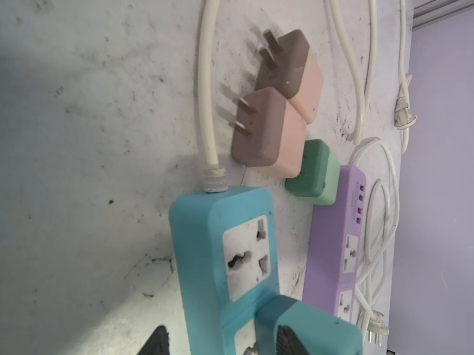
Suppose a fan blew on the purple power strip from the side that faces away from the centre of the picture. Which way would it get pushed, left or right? left
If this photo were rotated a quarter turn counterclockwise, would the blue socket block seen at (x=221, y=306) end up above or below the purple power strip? below
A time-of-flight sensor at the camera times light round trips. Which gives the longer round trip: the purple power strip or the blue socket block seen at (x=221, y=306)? the purple power strip
